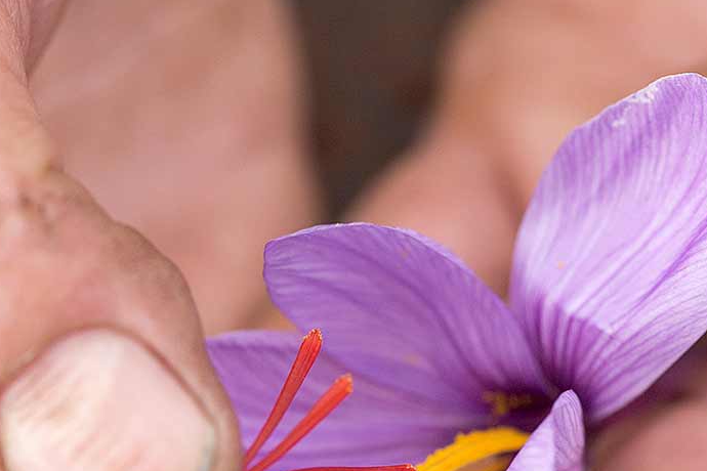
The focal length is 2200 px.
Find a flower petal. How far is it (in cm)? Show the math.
Pixel: (635, 238)
Opposite edges: (571, 386), (706, 81)
Size in pixels = sqrt((706 - 571)^2 + (386 - 81)^2) = 334 px
Physical size: about 2.3 cm
Distance from the camera = focal length * physical size / size in pixels = 2200 * 2.3 / 334 = 15.1 cm
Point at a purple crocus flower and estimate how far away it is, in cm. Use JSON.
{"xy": [488, 371], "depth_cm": 16.6}
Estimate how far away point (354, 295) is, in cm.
15.7
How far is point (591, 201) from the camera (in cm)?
15.6
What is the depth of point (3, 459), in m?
0.126
